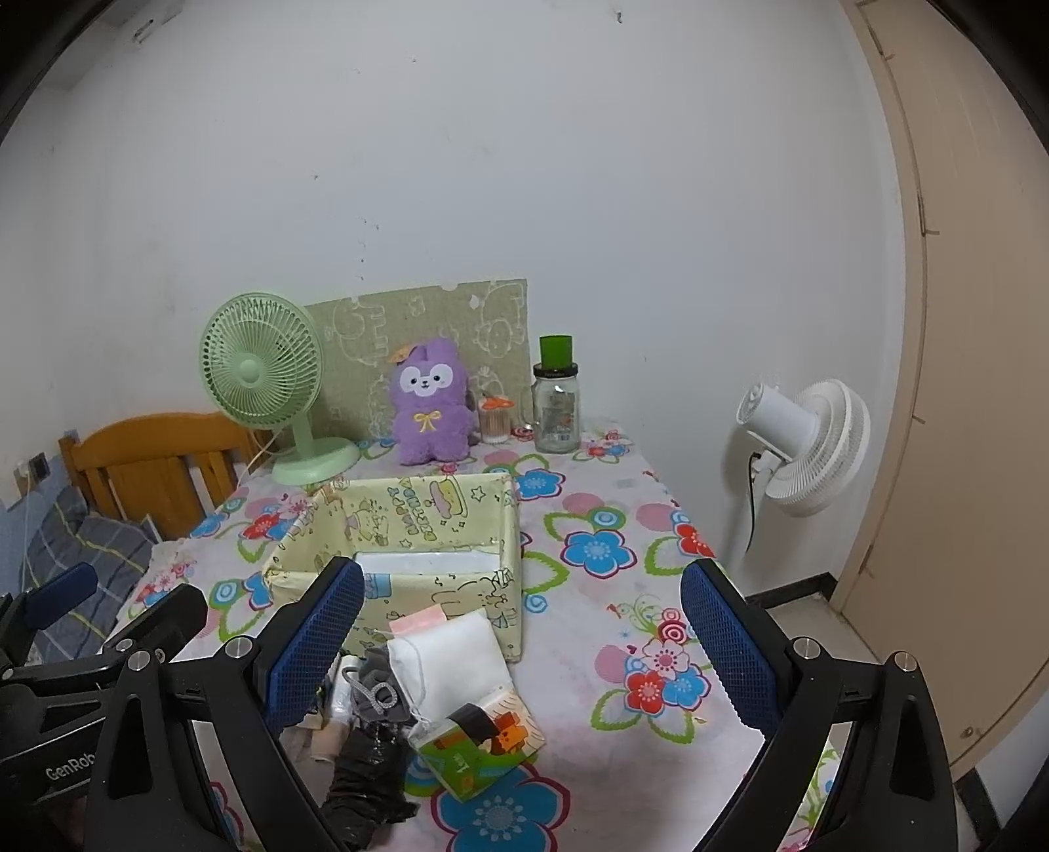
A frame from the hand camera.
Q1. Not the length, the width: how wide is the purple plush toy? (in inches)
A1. About 4.8in across.

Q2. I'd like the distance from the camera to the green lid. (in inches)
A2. The green lid sits about 23.7in away.

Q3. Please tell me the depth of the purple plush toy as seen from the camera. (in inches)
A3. It's 25.6in away.

